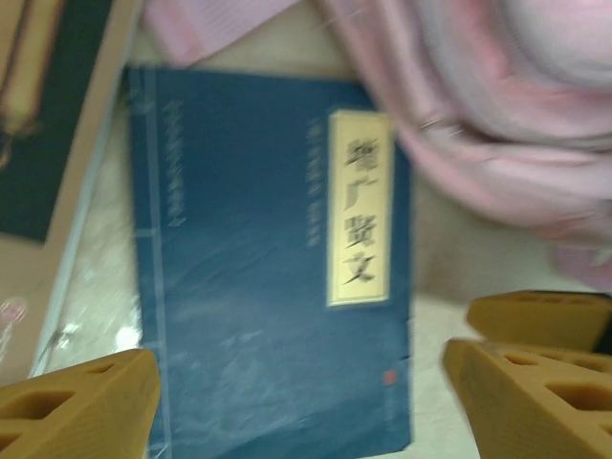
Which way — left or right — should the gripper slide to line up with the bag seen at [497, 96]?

right

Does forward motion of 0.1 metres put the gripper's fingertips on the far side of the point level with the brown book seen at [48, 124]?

yes

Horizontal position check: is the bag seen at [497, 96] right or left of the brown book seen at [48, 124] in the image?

right

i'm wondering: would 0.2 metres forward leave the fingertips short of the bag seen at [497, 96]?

no

